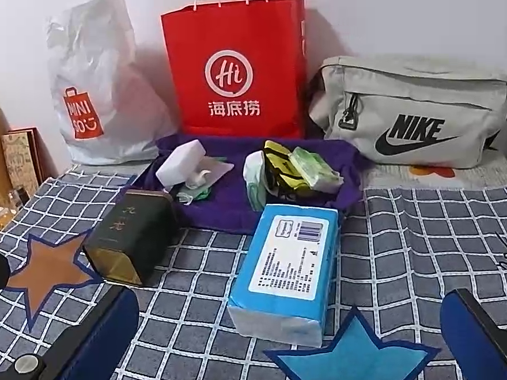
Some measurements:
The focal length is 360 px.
Would the purple towel at [341, 155] sit on the left once the photo is rotated through 180 degrees?
Answer: yes
Of the left or right border of the picture, which does the purple towel at [341, 155] sit away from?
Answer: left
